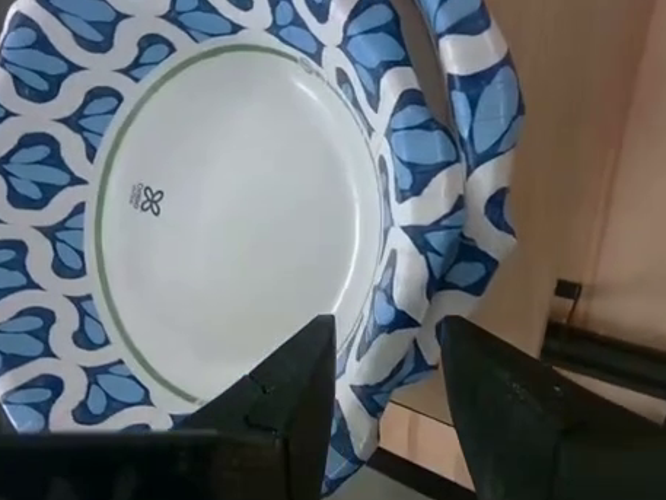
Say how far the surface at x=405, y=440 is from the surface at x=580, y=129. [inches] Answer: roughly 11.4in
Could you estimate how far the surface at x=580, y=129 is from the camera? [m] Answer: roughly 0.264m
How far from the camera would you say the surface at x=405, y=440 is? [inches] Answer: roughly 16.2in
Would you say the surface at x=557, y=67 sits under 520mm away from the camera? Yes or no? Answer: yes
